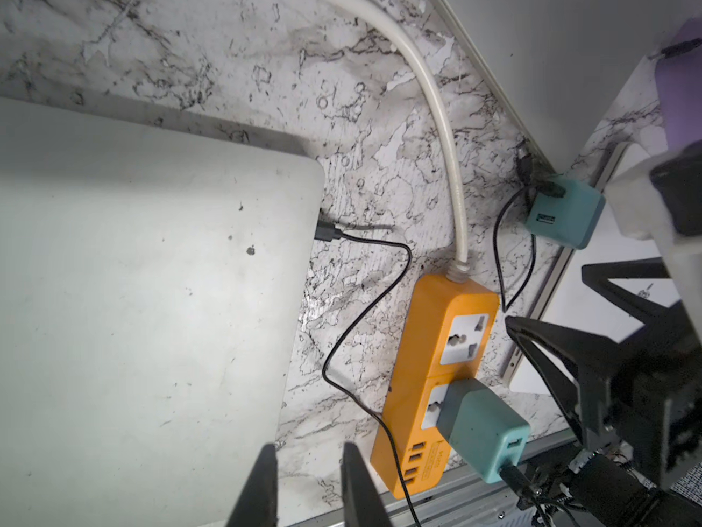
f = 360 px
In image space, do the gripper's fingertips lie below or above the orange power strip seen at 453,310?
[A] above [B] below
B
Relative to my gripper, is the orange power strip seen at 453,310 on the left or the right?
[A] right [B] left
A
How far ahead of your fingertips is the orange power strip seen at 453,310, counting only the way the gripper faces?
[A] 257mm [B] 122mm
B
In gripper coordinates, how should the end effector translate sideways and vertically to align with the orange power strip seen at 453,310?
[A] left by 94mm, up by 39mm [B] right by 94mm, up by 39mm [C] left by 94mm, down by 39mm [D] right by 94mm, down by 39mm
D
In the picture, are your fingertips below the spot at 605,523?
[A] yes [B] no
B
